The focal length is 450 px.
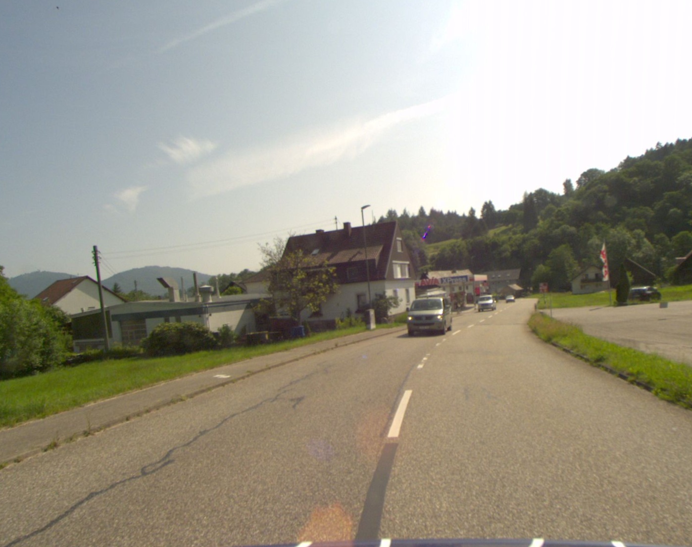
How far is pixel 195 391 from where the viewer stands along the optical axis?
9656mm

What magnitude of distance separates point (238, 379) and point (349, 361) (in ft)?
13.9

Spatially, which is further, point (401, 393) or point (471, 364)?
point (471, 364)

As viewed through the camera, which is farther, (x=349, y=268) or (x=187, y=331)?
(x=349, y=268)

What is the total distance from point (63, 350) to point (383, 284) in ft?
92.7

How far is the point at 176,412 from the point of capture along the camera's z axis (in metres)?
8.08

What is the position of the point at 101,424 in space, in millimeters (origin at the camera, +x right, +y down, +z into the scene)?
(-3768, 2378, 7240)

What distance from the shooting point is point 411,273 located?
1956 inches

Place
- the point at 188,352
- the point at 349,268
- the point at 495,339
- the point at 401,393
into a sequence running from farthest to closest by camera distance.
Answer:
1. the point at 349,268
2. the point at 188,352
3. the point at 495,339
4. the point at 401,393

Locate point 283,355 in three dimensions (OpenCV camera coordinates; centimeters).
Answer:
(-214, 298, 1640)

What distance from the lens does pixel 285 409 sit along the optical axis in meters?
7.76

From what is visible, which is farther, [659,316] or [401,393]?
[659,316]

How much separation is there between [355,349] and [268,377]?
6.59m

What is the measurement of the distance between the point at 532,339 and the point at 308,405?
42.4 ft

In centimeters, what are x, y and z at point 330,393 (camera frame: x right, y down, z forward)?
(-26, 241, 891)

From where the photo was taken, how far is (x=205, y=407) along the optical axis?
8264mm

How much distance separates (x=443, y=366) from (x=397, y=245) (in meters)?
36.2

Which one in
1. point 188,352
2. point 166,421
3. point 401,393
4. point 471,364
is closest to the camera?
point 166,421

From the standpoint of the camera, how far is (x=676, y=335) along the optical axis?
47.6 ft

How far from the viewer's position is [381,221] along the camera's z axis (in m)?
47.2

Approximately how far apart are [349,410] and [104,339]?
50198 mm

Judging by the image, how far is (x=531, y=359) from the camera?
1216cm

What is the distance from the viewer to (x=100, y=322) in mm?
50562
